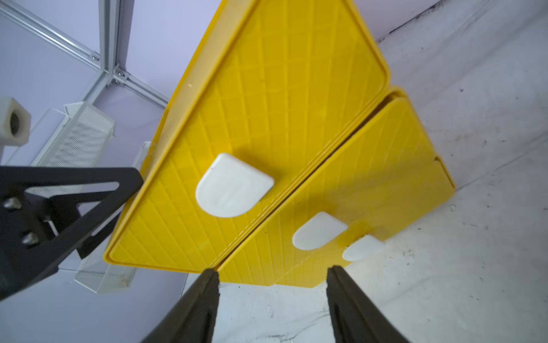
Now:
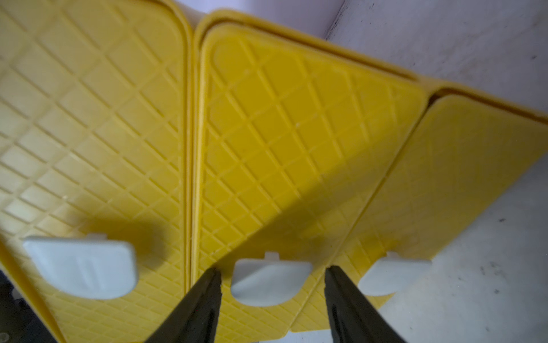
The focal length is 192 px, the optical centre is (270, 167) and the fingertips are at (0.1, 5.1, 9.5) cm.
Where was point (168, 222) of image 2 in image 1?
[288, 175]
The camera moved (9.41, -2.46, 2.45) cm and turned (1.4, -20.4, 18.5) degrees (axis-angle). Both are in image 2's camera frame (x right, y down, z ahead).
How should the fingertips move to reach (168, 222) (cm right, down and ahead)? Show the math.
Same point in image 1: (288, 175)
Lens distortion: small
Corrected for the turn = (288, 175) rotated by (-1.4, 20.4, -18.5) degrees = (364, 162)
Disparity in x = 364 - 168 = 196 px
Pixels from centre = 364 - 270 = 94 px
Depth = (focal length · move right - pixels from centre · move ahead) / disparity = (192 · 9.41 - 94 · 2.45) / 196 = (1806.72 - 230.3) / 196 = 1576.42 / 196 = 8.0 cm
Right of the camera = (x - centre x) · depth / focal length = (168 - 270) · 8.0 / 192 = -4.2 cm
Down from the camera = (y - centre y) · depth / focal length = (222 - 167) · 8.0 / 192 = 2.3 cm
Offset = (right, down, depth) - fingertips = (-4.2, 2.3, 8.0) - (0.1, 5.1, 9.5) = (-4.3, -2.8, -1.5) cm
Between the fingers? no
